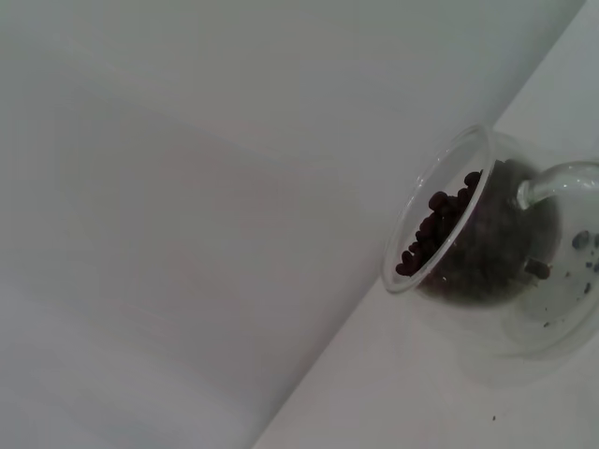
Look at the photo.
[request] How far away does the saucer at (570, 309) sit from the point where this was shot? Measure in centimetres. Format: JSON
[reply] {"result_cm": 26.2}
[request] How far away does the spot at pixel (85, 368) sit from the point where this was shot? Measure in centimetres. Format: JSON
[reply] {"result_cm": 62.8}
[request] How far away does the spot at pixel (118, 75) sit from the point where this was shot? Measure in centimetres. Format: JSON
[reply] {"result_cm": 49.4}
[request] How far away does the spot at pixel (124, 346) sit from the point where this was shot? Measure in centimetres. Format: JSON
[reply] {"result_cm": 61.3}
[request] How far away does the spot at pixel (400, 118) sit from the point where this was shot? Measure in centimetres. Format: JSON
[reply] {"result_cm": 48.7}
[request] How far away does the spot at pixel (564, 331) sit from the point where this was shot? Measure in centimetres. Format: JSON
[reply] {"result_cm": 26.1}
